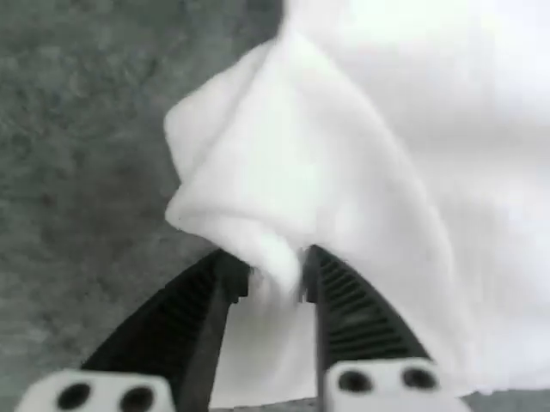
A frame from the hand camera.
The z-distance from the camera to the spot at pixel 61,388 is 7.3 cm.
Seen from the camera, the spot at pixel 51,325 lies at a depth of 14.6 cm.
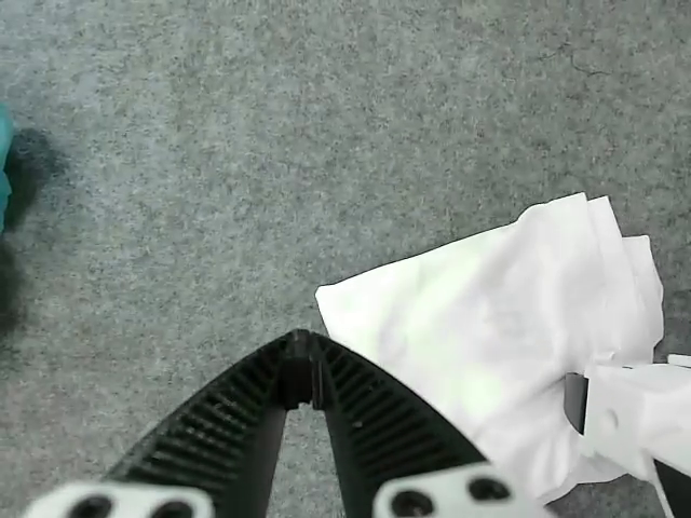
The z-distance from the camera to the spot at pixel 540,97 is 27.6 cm.
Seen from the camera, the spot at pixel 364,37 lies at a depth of 27.7 cm.
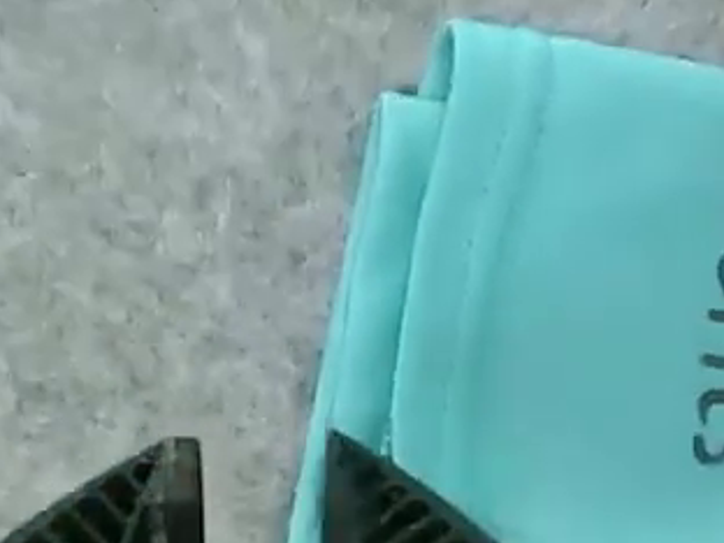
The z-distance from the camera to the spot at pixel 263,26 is 19.2 cm.
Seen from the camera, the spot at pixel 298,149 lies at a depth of 19.4 cm.
